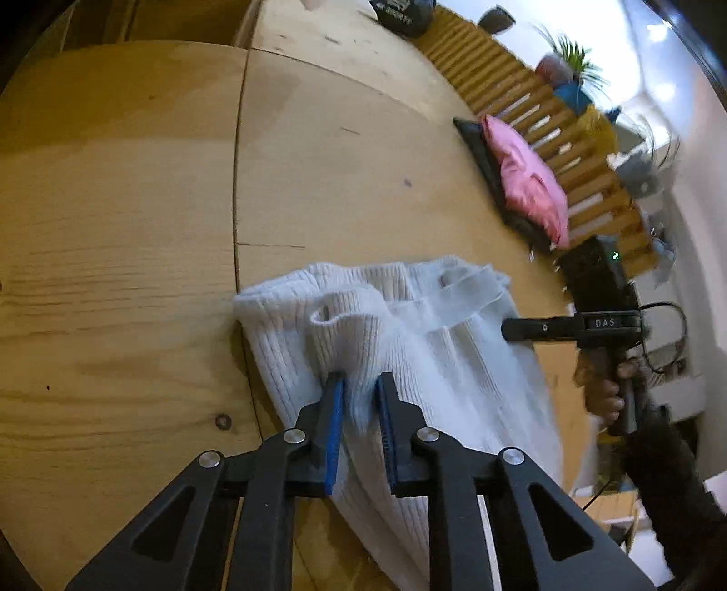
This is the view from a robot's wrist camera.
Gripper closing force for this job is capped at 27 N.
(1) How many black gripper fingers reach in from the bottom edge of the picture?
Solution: Two
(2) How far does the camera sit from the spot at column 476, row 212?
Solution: About 34.6 cm.
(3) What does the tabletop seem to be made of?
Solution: Wood
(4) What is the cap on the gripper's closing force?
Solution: 27 N
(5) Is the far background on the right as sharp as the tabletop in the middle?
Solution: No, it's blurrier
